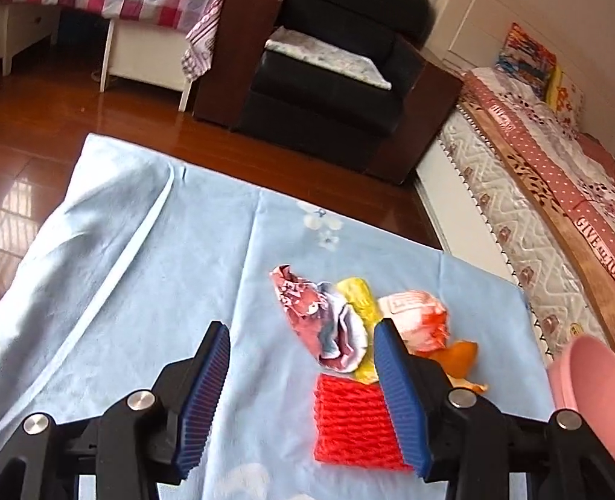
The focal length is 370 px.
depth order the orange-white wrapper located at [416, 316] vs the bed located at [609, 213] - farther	bed
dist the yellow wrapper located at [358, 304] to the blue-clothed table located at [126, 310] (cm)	18.0
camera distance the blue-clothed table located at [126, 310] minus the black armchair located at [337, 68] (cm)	-96.4
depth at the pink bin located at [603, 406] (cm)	39.1
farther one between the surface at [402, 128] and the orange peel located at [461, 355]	surface at [402, 128]
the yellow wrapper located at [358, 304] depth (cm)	30.0
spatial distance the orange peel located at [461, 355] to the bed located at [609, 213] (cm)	85.9
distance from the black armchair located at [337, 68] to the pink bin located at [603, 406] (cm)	124.4
